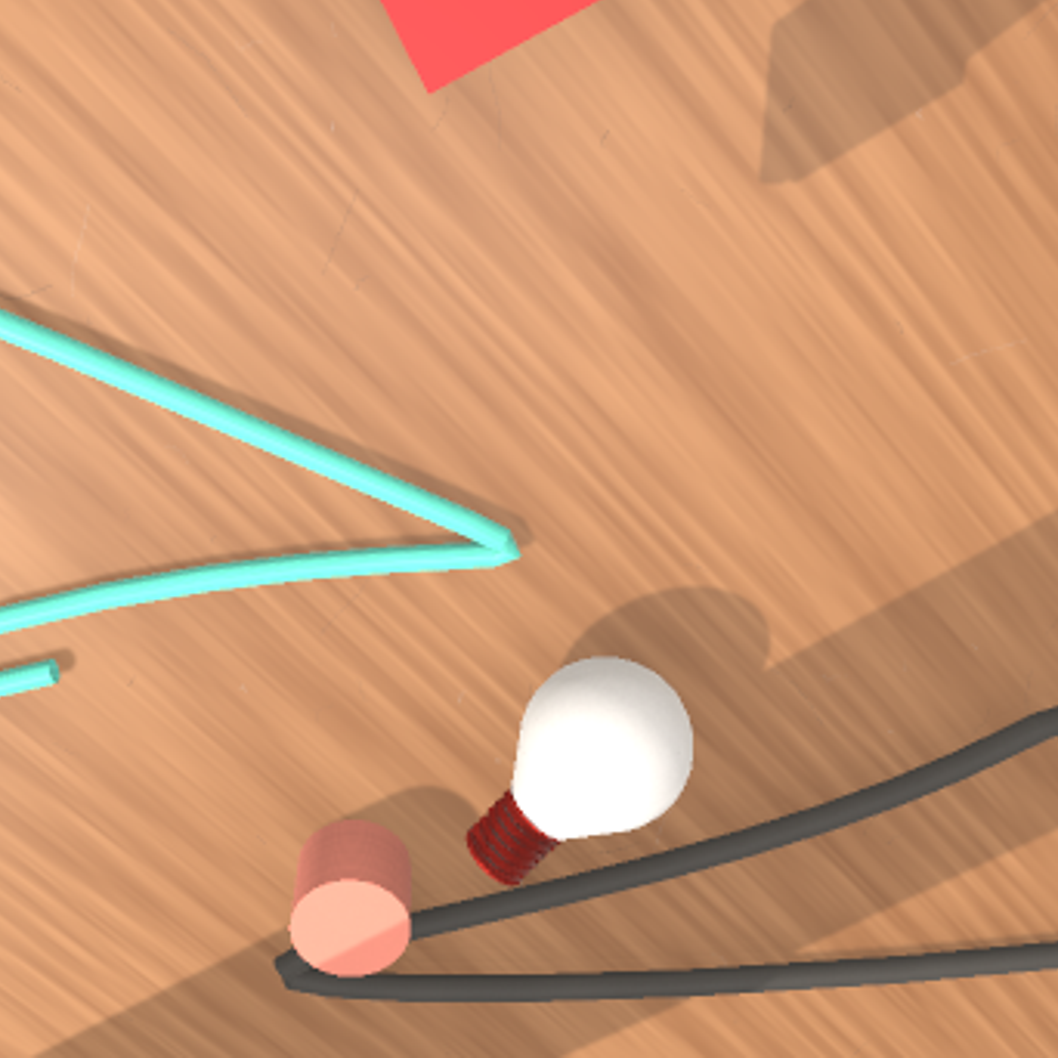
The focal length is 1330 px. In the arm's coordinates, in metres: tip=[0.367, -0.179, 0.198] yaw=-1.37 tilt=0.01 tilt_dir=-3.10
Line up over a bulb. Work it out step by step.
Bulb: at (586, 765)
Going straight down, the gripper lands at: (477, 475)
Error right in the image ≈ 0.017 m
Error up in the image ≈ -0.042 m
Image right, in the arm's axes = (cos(yaw), sin(yaw)) = (cos(-1.37), sin(-1.37)) = (0.199, -0.980)
Image up, in the arm's axes = (-sin(yaw), cos(yaw)) = (0.980, 0.199)
Move = error right × image right + error up × image up = 0.017 × (0.199, -0.980) + (-0.042) × (0.980, 0.199) = (-0.038, -0.025) m
New position = tip + move = (0.367, -0.179) + (-0.038, -0.025) = (0.329, -0.204) m
Length of the move = √((-0.038)² + (-0.025)²) = 0.045 m
Lined up to begin with (within 0.02 m)? 0.045 ≥ 0.02, so no
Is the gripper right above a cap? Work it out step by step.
Cap: at (351, 898)
Going straight down, the gripper lands at: (477, 475)
Error right in the image ≈ -0.025 m
Error up in the image ≈ -0.078 m
Image right, in the arm's axes = (cos(yaw), sin(yaw)) = (cos(-1.37), sin(-1.37)) = (0.199, -0.980)
Image up, in the arm's axes = (-sin(yaw), cos(yaw)) = (0.980, 0.199)
Move = error right × image right + error up × image up = -0.025 × (0.199, -0.980) + (-0.078) × (0.980, 0.199) = (-0.081, 0.009) m
New position = tip + move = (0.367, -0.179) + (-0.081, 0.009) = (0.286, -0.170) m
Length of the move = √((-0.081)² + 0.009²) = 0.081 m
Lined up (within 0.02 m)? 0.081 ≥ 0.02, so no
